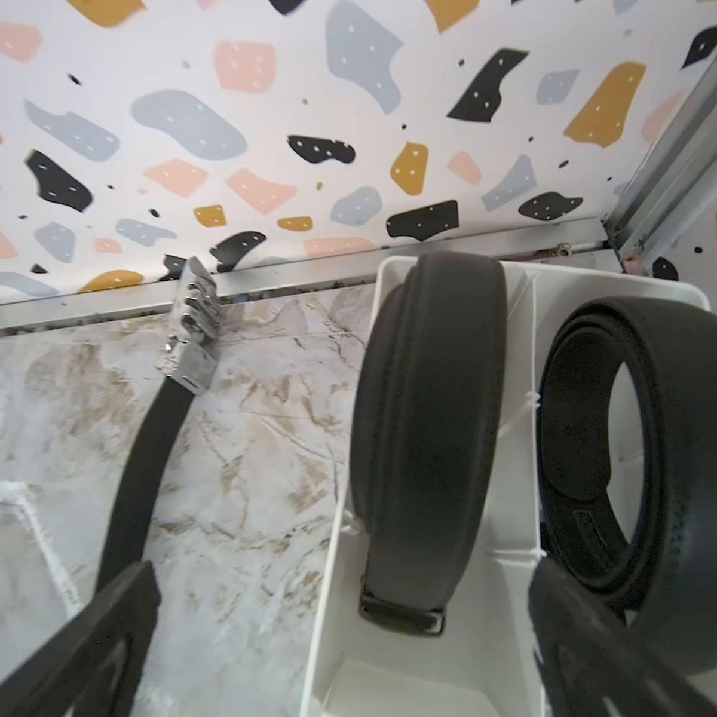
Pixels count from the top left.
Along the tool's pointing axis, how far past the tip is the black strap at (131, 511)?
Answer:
About 102 mm.
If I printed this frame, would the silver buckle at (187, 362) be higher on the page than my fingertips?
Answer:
Yes.
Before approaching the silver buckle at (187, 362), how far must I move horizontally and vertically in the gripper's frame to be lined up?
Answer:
Left: 100 mm, down: 27 mm.
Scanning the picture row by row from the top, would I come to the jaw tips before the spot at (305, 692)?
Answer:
Yes.
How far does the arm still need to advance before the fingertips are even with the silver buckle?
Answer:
About 159 mm.
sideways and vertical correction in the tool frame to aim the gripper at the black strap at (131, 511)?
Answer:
Left: 121 mm, down: 86 mm.
